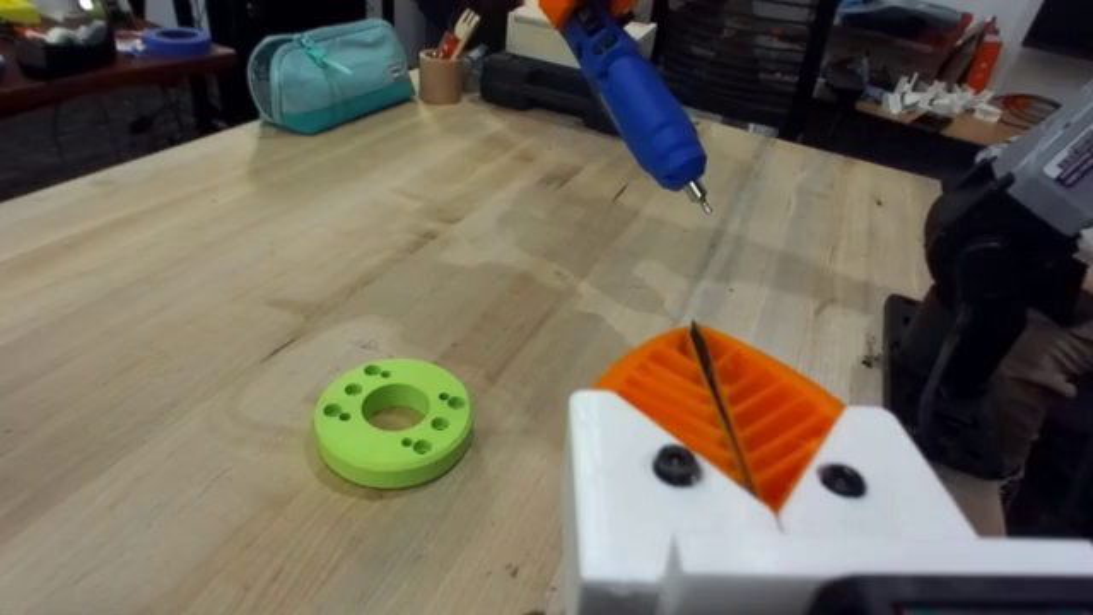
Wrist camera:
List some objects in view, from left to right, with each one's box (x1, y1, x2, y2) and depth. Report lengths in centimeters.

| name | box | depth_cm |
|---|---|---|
| blue tape roll | [142, 27, 212, 58] | 130.1 |
| teal pencil case | [248, 19, 415, 133] | 70.2 |
| green round disc | [314, 359, 473, 489] | 37.2 |
| brown pen cup | [418, 50, 463, 104] | 84.9 |
| black tool case | [480, 53, 617, 135] | 85.6 |
| orange bottle | [967, 17, 1002, 94] | 157.0 |

